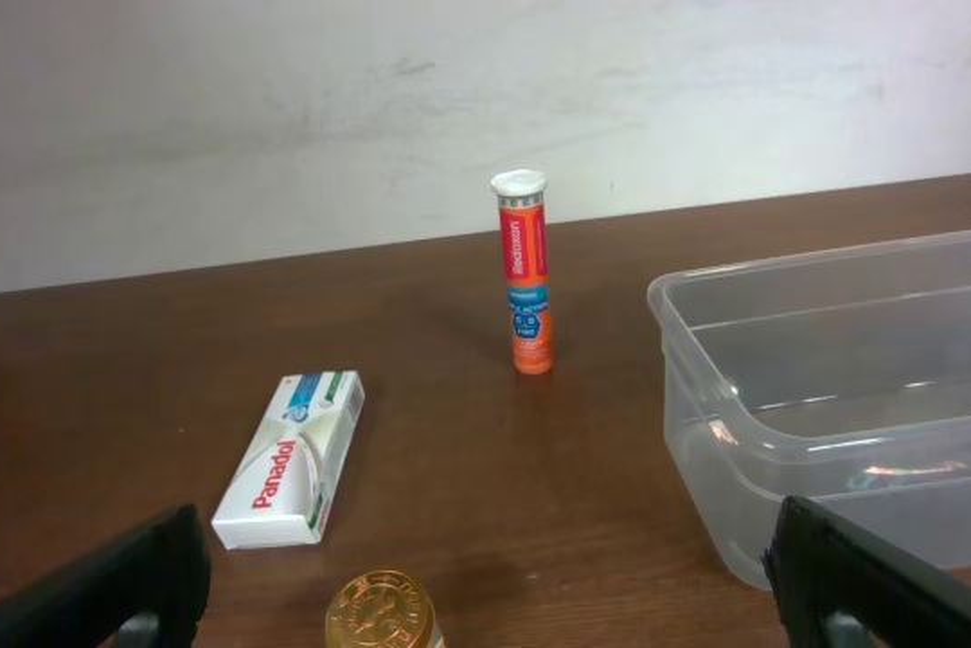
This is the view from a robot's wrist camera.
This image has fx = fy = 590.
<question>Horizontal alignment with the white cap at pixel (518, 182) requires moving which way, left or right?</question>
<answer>right</answer>
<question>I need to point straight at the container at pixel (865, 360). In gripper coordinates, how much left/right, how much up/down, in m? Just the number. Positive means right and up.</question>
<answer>(0.217, -0.095)</answer>
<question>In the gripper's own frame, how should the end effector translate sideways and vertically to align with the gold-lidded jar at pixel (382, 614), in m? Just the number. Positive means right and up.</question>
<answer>(-0.040, -0.114)</answer>
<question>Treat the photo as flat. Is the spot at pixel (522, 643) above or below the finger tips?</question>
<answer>Below</answer>
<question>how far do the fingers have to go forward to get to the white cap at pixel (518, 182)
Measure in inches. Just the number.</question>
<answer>10.7</answer>
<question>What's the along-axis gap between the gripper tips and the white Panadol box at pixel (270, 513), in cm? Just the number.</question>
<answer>14.9</answer>
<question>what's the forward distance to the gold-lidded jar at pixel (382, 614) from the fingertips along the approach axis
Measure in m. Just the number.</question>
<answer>0.072</answer>
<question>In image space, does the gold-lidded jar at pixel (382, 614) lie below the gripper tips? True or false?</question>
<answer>True</answer>
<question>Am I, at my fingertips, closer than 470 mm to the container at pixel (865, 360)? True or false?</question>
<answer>True</answer>
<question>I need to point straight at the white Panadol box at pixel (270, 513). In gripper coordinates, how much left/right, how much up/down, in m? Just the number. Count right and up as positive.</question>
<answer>(-0.112, -0.141)</answer>
